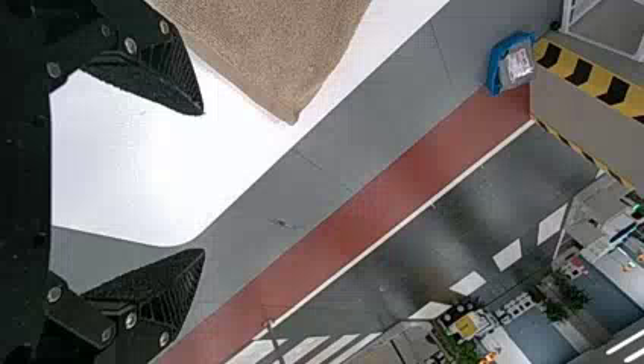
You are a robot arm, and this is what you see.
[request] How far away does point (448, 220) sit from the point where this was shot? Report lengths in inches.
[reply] 131.3 inches.
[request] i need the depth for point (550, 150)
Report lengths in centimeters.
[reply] 329.0 centimeters.
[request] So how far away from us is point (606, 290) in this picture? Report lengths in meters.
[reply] 10.637 meters.
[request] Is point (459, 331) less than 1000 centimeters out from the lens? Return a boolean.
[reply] True
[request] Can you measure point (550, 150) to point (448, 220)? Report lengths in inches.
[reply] 48.7 inches.
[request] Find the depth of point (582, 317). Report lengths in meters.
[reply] 10.773 meters.
